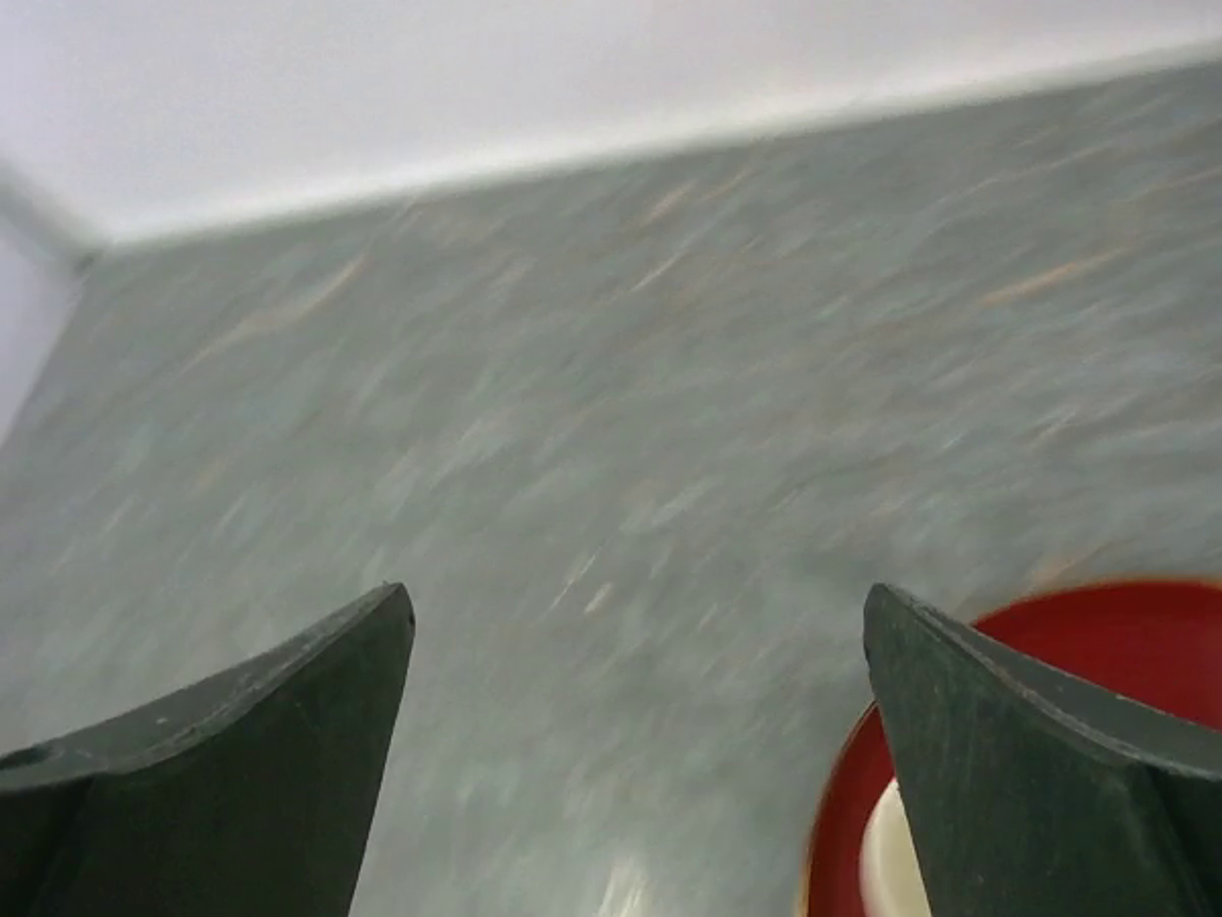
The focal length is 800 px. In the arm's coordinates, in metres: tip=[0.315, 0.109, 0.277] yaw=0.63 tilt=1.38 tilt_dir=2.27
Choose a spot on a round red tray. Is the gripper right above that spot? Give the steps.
Round red tray: at (1210, 653)
Spot straight below the gripper: (818, 789)
Gap right in the picture ≈ 0.172 m
Gap up in the picture ≈ 0.049 m
Picture right, in the arm's axes = (cos(yaw), sin(yaw)) = (cos(0.63), sin(0.63)) = (0.808, 0.589)
Picture up, in the arm's axes = (-sin(yaw), cos(yaw)) = (-0.589, 0.808)
Move = gap right × picture right + gap up × picture up = 0.172 × (0.808, 0.589) + 0.049 × (-0.589, 0.808) = (0.110, 0.141) m
Target = tip + move = (0.315, 0.109) + (0.110, 0.141) = (0.425, 0.250) m
Length of the move = √(0.110² + 0.141²) = 0.179 m
Lined up (within 0.02 m)? 0.179 ≥ 0.02, so no
